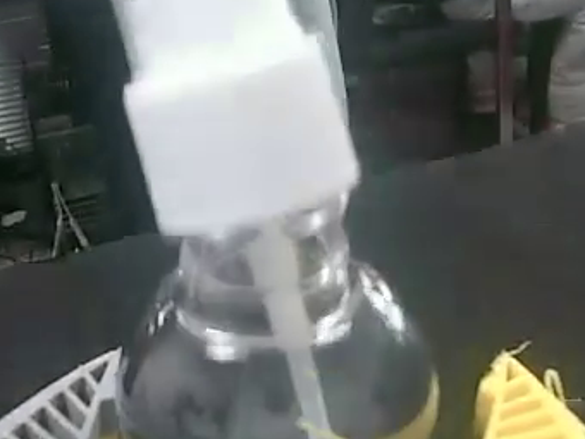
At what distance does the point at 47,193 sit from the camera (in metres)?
1.834

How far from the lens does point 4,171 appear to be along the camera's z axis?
1.852m

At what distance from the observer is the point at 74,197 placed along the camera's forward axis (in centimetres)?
180.2

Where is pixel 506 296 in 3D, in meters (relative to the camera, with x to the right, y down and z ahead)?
(0.069, 0.025, 0.263)

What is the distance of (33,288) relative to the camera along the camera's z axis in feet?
0.967

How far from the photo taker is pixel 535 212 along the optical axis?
30.9cm

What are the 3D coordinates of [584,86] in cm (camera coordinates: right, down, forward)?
(64.8, -29.6, 183.6)

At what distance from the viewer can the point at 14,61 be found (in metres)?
1.767

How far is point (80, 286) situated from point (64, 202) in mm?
1555

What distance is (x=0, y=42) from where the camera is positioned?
5.722 ft

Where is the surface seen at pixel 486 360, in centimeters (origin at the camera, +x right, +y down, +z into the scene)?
(5.6, 4.1, 23.6)

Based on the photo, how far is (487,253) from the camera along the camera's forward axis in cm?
28.7

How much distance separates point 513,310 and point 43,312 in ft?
0.532

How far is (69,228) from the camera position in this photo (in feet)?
5.630
